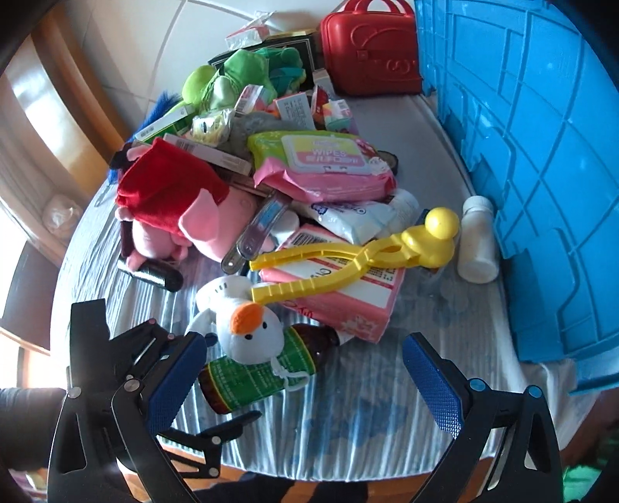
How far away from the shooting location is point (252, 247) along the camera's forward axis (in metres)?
0.223

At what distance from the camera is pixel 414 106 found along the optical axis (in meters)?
0.414

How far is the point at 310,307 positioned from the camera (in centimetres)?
20.0

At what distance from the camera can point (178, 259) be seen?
30.6cm

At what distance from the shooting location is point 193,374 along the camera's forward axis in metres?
0.089

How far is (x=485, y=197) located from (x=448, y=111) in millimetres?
142

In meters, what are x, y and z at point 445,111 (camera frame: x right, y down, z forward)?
(0.220, -0.234, 0.265)

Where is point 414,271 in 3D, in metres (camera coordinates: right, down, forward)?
(0.121, 0.012, 0.241)

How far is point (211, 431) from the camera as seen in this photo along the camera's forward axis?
14.1 cm

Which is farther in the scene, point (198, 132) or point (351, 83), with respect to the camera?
point (351, 83)

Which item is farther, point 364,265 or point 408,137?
point 408,137

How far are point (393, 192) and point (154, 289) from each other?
0.365 metres

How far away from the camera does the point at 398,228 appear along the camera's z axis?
236 mm

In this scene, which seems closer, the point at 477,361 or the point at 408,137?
the point at 477,361

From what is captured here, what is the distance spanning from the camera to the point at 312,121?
27.8 centimetres

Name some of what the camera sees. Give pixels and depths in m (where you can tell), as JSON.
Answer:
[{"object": "blue container", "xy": [541, 154]}, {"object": "white bottle", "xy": [477, 240], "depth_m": 0.208}, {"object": "red case", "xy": [371, 51]}]

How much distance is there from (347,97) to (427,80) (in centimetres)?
23.5

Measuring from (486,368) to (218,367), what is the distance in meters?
0.266
